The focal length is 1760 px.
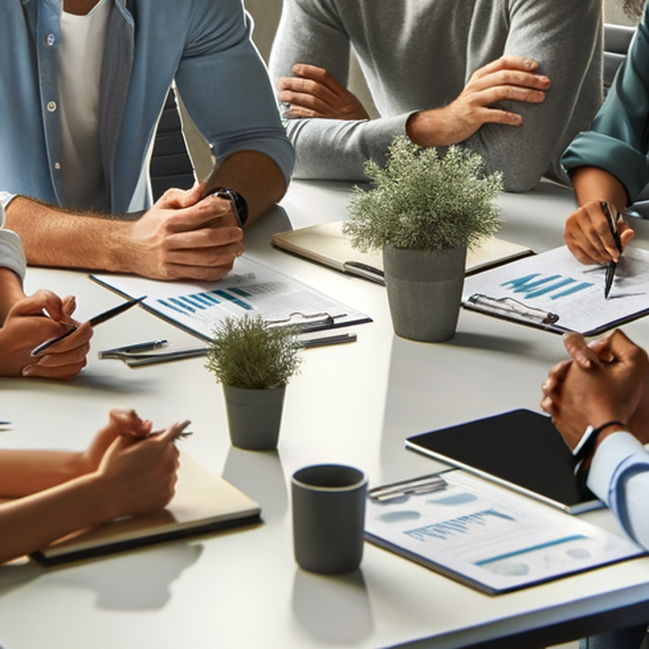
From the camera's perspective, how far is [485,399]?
208cm

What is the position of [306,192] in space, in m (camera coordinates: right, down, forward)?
(-0.03, -0.22, 2.99)

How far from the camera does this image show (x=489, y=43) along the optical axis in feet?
10.6

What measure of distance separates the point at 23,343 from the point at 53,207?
564 millimetres

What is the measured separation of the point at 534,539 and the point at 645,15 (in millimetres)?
1446

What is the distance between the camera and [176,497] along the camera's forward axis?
71.0 inches

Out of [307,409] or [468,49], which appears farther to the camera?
[468,49]

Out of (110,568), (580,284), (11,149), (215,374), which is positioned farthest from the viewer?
(11,149)

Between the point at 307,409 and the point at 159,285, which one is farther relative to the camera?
the point at 159,285

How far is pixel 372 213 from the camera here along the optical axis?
87.2 inches

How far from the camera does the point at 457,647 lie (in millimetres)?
1554

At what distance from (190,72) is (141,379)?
106cm

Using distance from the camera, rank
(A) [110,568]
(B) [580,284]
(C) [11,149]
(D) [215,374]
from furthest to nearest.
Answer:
1. (C) [11,149]
2. (B) [580,284]
3. (D) [215,374]
4. (A) [110,568]

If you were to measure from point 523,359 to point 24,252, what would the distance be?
0.80 metres

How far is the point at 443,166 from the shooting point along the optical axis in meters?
2.22

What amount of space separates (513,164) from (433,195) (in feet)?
2.52

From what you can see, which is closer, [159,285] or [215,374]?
[215,374]

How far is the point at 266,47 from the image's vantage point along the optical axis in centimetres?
472

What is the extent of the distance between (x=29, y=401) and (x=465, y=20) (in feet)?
4.88

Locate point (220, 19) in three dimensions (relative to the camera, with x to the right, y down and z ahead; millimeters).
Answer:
(-182, -534, 3065)

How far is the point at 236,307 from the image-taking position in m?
2.35

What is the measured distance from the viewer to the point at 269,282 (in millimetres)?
2471

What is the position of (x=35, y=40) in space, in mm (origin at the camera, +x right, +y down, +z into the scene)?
(-484, -476, 2945)
